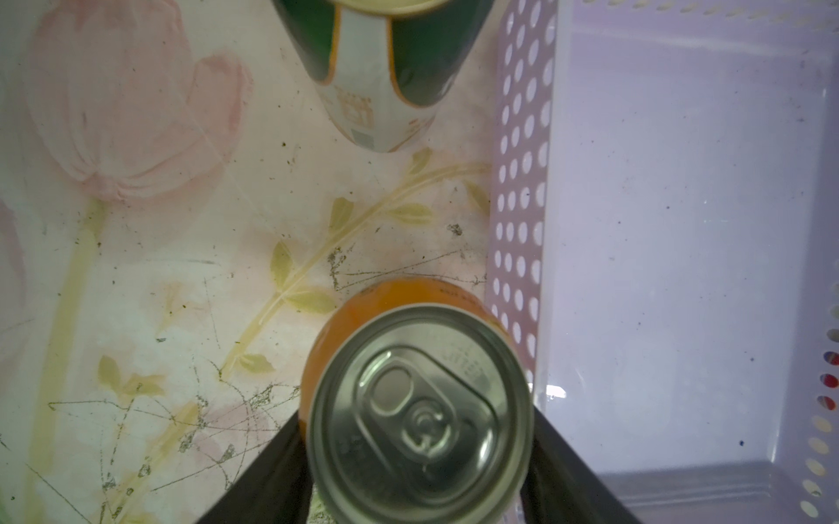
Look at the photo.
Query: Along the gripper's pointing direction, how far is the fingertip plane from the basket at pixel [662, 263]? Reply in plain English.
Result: Projected onto the approach axis, the distance from the fingertips to the basket at pixel [662, 263] comes to 11.5 centimeters.
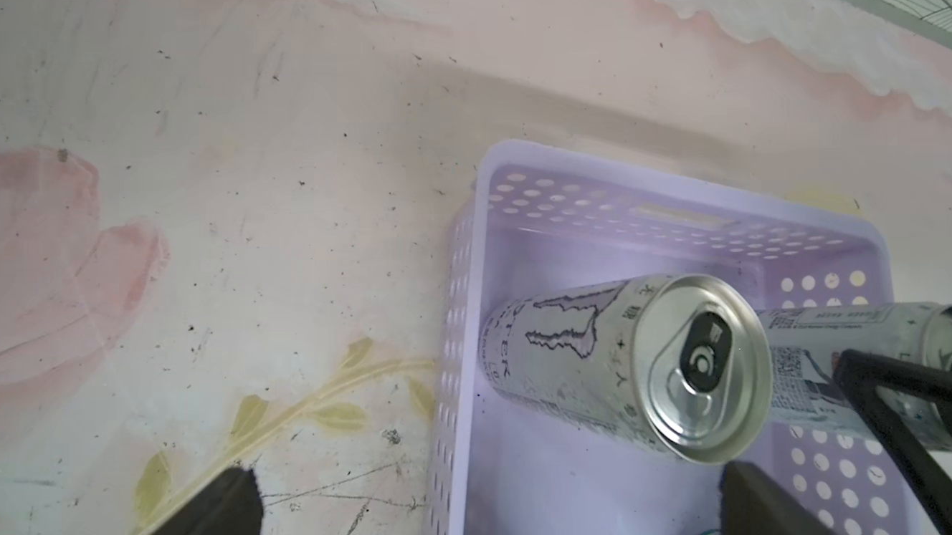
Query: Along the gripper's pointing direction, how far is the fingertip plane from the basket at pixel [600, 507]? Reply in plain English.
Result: Projected onto the approach axis, the distance from the fingertips to the basket at pixel [600, 507] comes to 11.9 centimeters.
